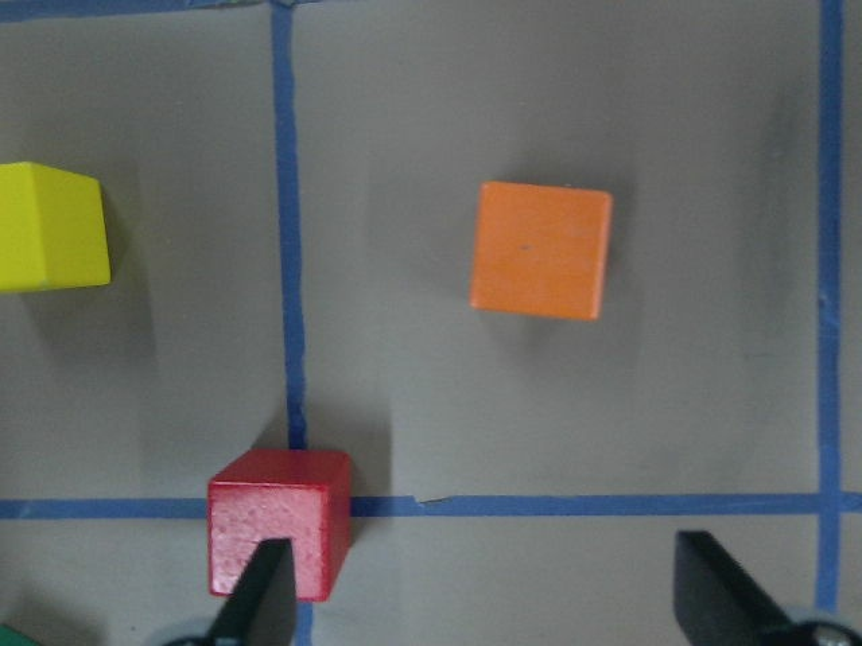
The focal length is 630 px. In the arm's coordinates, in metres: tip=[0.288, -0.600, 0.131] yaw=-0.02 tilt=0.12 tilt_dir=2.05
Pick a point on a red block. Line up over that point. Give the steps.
Red block: at (276, 491)
Going straight down, the gripper lands at: (476, 444)
Error right in the image: about -0.080 m
Error up in the image: about -0.010 m
Image right, in the arm's axes = (cos(yaw), sin(yaw)) = (cos(-0.02), sin(-0.02)) = (1.000, -0.020)
Image up, in the arm's axes = (-sin(yaw), cos(yaw)) = (0.020, 1.000)
Move = error right * image right + error up * image up = -0.080 * (1.000, -0.020) + (-0.010) * (0.020, 1.000) = (-0.080, -0.008) m
Goal = tip + move = (0.288, -0.600) + (-0.080, -0.008) = (0.208, -0.608) m
Distance to move = sqrt((-0.080)^2 + (-0.008)^2) = 0.080 m
Already lined up (within 0.02 m)? 0.080 >= 0.02, so no
